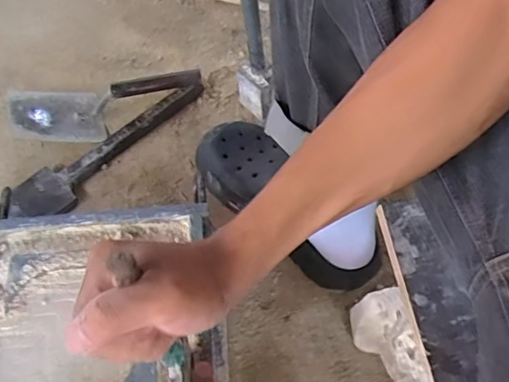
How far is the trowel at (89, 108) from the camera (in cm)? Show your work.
Opposite edges: (9, 112), (202, 86)
Actual size ≈ 28.8 cm
Apparent size = √((202 − 9)² + (112 − 86)²) = 195 px
Focal length ≈ 520 px
Depth = focal length × actual size / apparent size = 520 × 28.8 / 195 = 76.8 cm
